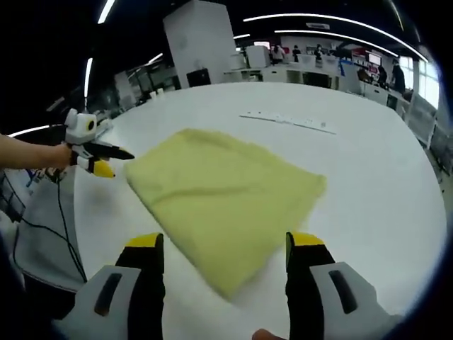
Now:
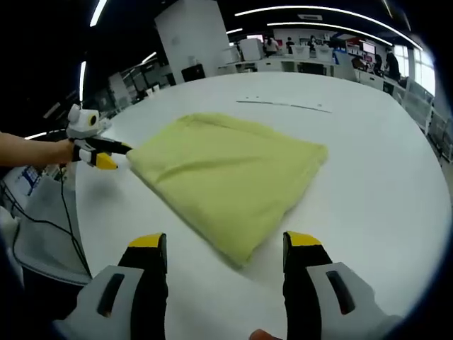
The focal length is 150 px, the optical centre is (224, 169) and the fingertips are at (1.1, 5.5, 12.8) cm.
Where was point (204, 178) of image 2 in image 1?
[200, 206]
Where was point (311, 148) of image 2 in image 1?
[309, 179]
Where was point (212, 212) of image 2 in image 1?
[206, 243]
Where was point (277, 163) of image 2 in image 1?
[272, 196]
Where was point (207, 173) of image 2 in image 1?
[202, 201]
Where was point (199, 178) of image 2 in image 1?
[194, 206]
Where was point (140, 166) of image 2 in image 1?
[137, 182]
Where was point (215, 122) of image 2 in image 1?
[214, 141]
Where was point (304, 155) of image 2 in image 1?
[302, 187]
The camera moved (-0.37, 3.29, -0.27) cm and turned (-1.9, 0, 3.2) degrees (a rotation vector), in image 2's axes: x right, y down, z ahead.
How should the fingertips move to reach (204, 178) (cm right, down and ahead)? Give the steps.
Same point in image 1: (200, 206)
Lens distortion: too large to triangulate
Estimated depth ≈ 20.2 cm
Right of the camera = (x - centre x) * depth / focal length = (204 - 224) * 20.2 / 150 = -2.7 cm
Down from the camera = (y - centre y) * depth / focal length = (178 - 169) * 20.2 / 150 = 1.2 cm
From the fingertips = (right, down, depth) - fingertips = (-2.7, 1.2, 20.2) - (1.1, 5.5, 12.8) = (-3.8, -4.3, 7.4) cm
If I closed now, would that point be between the fingertips? no
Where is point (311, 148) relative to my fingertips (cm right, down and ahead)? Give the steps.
Same point in image 1: (309, 179)
Lens distortion: too large to triangulate
Estimated depth ≈ 20.3 cm
Right of the camera ≈ 13.4 cm
Down from the camera ≈ -3.3 cm
From the fingertips = (right, down, depth) - fingertips = (13.4, -3.3, 20.3) - (1.1, 5.5, 12.8) = (12.3, -8.8, 7.5) cm
If I closed now, would that point be between the fingertips? no
